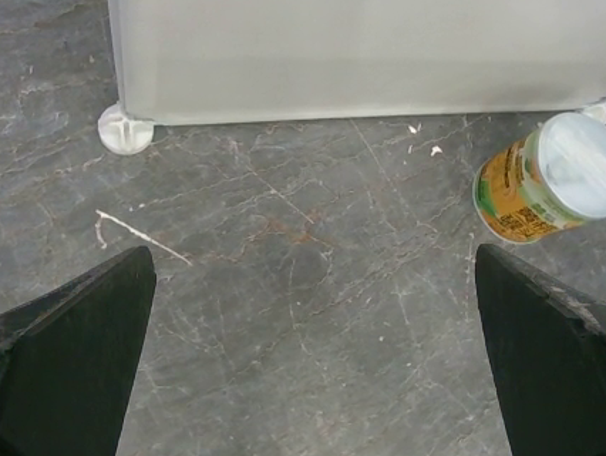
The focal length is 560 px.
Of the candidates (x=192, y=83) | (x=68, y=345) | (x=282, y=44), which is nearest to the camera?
(x=68, y=345)

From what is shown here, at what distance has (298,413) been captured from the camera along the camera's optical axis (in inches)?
14.16

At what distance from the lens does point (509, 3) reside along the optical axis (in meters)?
0.29

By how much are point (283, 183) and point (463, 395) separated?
194 millimetres

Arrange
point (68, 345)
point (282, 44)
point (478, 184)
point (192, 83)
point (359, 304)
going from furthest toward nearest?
point (478, 184), point (359, 304), point (192, 83), point (282, 44), point (68, 345)

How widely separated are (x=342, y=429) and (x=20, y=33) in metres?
0.34

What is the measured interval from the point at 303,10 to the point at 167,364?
0.727 feet

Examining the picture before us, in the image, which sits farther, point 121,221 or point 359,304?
point 359,304

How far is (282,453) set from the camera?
35.2 cm

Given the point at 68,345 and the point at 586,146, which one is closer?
the point at 68,345

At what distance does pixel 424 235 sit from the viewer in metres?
0.41

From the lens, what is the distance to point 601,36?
345 mm

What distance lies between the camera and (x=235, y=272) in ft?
1.22

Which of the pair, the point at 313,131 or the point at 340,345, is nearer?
the point at 340,345

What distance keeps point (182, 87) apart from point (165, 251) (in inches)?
4.17

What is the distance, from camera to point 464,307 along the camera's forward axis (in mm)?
408

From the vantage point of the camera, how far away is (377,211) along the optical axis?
409 millimetres

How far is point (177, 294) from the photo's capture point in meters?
0.36

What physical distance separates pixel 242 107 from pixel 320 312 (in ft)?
0.48

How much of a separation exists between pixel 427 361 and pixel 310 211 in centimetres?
13.2

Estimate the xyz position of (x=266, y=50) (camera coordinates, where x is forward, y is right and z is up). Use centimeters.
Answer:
(30.0, -2.0, 9.7)

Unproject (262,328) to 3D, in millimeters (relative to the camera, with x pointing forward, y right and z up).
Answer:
(367, -26, -64)

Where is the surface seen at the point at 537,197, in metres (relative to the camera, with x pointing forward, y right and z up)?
(0.369, 0.158, 0.021)
